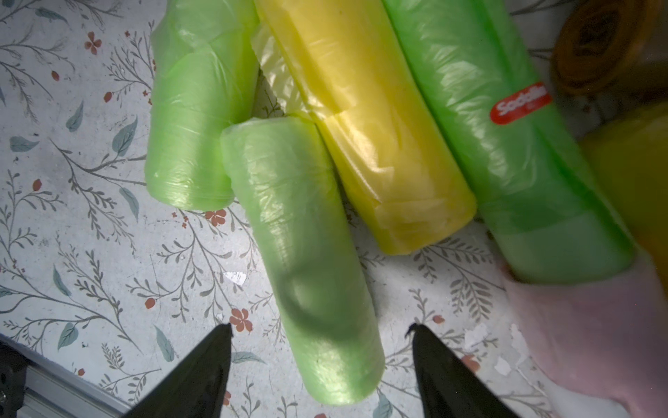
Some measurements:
<question>Suppose the yellow roll at pixel [409, 193] and the green roll at pixel [279, 169] swapped spots. In the image, which side of the yellow roll at pixel [409, 193] would the green roll at pixel [279, 169] then be on: right or left?</question>
<answer>right</answer>
<question>If you packed items into a bag while scanning the picture left to right, would the green roll at pixel [279, 169] go in after the yellow roll at pixel [409, 193]?</question>
<answer>no</answer>
